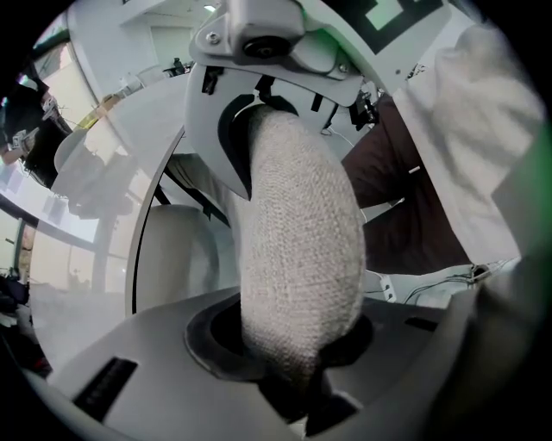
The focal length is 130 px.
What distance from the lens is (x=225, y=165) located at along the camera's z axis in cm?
9.9

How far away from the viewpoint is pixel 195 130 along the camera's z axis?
0.233ft

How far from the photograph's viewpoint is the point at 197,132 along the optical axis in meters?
0.073

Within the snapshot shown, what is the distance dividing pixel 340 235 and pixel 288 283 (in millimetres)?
32

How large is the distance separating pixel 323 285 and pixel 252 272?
3.8 centimetres

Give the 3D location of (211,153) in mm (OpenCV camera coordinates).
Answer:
(-50, -52, 88)

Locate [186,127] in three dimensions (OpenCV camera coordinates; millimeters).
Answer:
(-61, -64, 67)

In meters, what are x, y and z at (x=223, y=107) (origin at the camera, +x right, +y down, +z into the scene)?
(-0.032, -0.070, 0.062)

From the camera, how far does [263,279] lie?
0.062 metres

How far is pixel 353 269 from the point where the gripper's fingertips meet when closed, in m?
0.072

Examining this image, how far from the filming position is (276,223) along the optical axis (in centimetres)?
6.5

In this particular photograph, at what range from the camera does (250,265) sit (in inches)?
2.76

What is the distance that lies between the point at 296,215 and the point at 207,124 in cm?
8.3

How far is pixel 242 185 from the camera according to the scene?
120 mm

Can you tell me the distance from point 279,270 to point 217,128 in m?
0.103

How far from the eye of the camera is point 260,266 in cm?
6.5

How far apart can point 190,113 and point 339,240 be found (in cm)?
11.4

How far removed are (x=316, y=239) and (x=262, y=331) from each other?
58 millimetres

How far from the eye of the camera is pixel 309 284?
0.174ft

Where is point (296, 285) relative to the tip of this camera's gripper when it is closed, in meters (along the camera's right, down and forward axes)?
(0.001, -0.024, -0.055)
